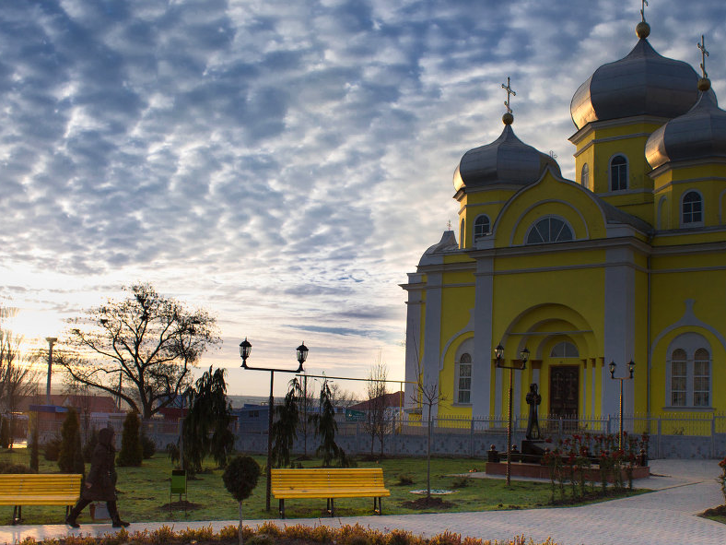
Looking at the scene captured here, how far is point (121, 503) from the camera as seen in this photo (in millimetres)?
14674

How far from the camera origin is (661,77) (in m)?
30.0

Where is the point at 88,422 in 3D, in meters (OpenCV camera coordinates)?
(-10.04, 5.54, 30.70)

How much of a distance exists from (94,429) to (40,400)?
29.9m

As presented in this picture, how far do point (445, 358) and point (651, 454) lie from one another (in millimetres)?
10085

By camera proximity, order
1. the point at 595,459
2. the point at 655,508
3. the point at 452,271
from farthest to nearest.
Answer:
the point at 452,271
the point at 595,459
the point at 655,508

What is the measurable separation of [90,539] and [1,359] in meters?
27.9

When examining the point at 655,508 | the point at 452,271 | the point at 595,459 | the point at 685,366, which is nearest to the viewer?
the point at 655,508

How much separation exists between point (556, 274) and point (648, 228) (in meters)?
3.99

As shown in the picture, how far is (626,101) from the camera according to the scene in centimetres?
3022

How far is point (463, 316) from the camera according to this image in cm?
3169

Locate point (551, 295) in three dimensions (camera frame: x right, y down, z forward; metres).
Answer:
(6.45, 0.79, 27.56)

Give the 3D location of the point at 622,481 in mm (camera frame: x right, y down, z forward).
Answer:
(5228, 4217, 16014)

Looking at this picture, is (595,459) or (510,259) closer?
(595,459)

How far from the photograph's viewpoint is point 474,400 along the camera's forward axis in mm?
28205

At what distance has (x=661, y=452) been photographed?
23498 millimetres

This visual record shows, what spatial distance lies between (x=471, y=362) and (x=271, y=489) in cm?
1878

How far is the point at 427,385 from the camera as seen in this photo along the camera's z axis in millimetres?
31820

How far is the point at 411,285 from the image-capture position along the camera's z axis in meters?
35.0

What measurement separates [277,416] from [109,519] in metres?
12.2

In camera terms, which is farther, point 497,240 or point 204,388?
point 497,240

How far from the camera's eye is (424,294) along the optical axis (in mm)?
34609

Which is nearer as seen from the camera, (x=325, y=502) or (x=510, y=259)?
(x=325, y=502)
